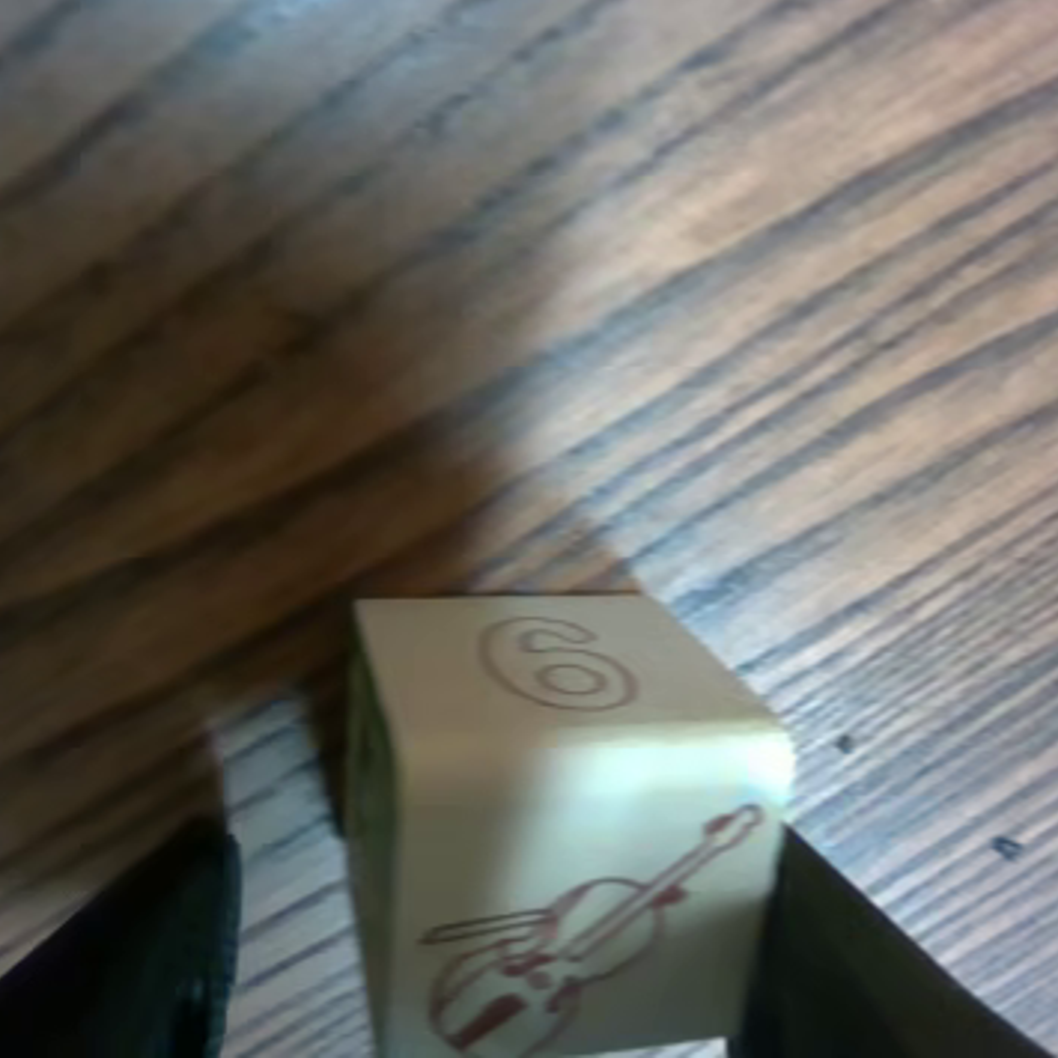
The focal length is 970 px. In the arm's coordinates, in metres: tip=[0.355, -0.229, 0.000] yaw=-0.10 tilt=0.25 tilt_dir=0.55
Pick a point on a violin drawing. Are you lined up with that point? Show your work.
Violin drawing: at (511, 984)
Where the gripper would land: (457, 866)
Offset right in the image ~ 0.000 m
Offset up in the image ~ 0.005 m (measured parallel to the ground, though from here the point appears below the landing spot)
Image right, in the arm's axes = (cos(yaw), sin(yaw)) = (cos(-0.10), sin(-0.10)) = (0.995, -0.100)
Image up, in the arm's axes = (-sin(yaw), cos(yaw)) = (0.100, 0.995)
Move = offset right * image right + offset up * image up = 0.000 * (0.995, -0.100) + 0.005 * (0.100, 0.995) = (0.001, 0.005) m
Goal = tip + move = (0.355, -0.229) + (0.001, 0.005) = (0.356, -0.224) m
Distance to move = sqrt(0.001**2 + 0.005**2) = 0.005 m
Lined up (within 0.02 m)? 0.005 < 0.02, so yes
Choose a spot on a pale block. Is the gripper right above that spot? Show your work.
Pale block: at (570, 758)
Where the gripper would land: (457, 866)
Offset right in the image ~ 0.005 m
Offset up in the image ~ 0.024 m
Image right, in the arm's axes = (cos(yaw), sin(yaw)) = (cos(-0.10), sin(-0.10)) = (0.995, -0.100)
Image up, in the arm's axes = (-sin(yaw), cos(yaw)) = (0.100, 0.995)
Move = offset right * image right + offset up * image up = 0.005 * (0.995, -0.100) + 0.024 * (0.100, 0.995) = (0.007, 0.023) m
Goal = tip + move = (0.355, -0.229) + (0.007, 0.023) = (0.362, -0.206) m
Distance to move = sqrt(0.007**2 + 0.023**2) = 0.024 m
Lined up (within 0.02 m)? 0.024 >= 0.02, so no
